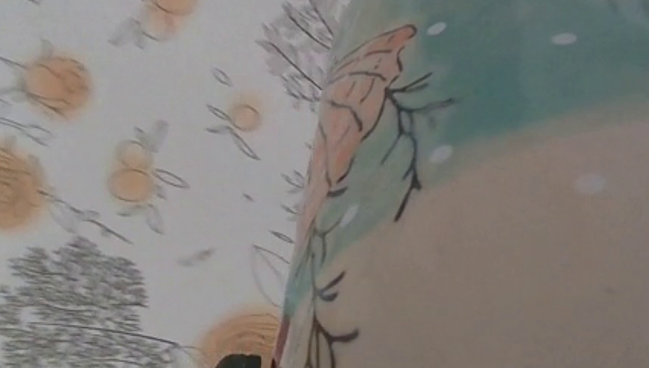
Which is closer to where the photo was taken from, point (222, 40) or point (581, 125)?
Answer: point (581, 125)
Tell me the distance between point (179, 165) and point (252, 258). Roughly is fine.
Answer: approximately 4 cm
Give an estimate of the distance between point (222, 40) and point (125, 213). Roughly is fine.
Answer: approximately 6 cm
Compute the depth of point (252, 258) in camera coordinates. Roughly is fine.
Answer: approximately 22 cm
